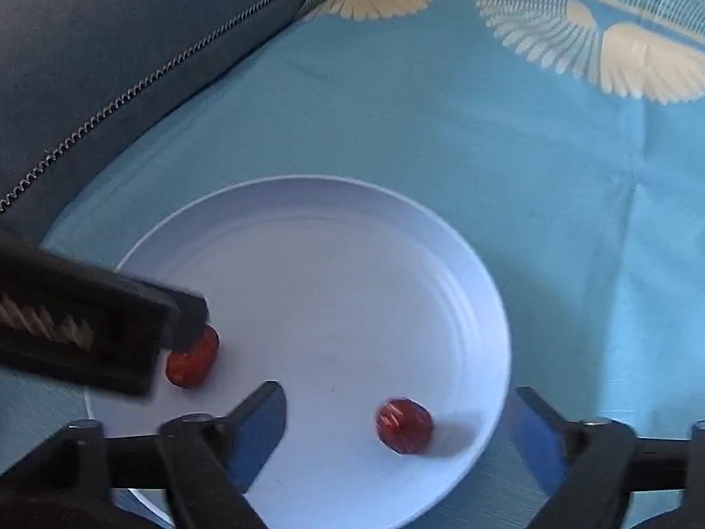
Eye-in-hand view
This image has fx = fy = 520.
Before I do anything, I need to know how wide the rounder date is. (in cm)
2.4

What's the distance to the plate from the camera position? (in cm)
27.9

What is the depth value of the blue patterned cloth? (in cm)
32.4

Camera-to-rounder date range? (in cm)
19.4

